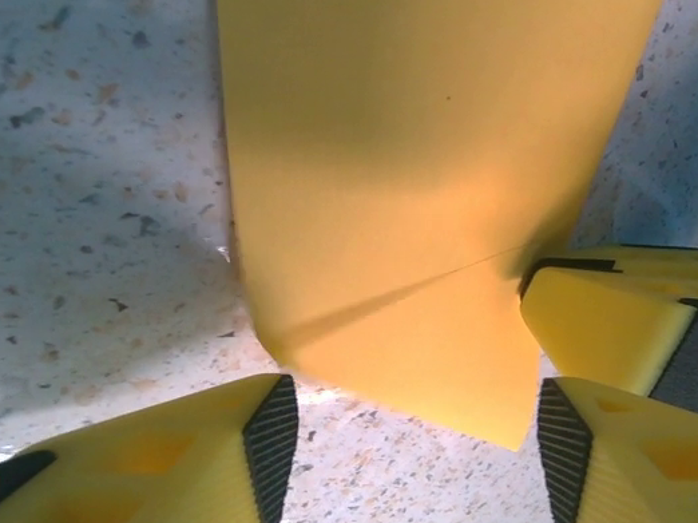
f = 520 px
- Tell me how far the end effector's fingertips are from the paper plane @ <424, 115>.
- Approximately 5.3 centimeters.
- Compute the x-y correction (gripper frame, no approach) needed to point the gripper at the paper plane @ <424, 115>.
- Right: 0.1 centimeters and up: 4.2 centimeters.
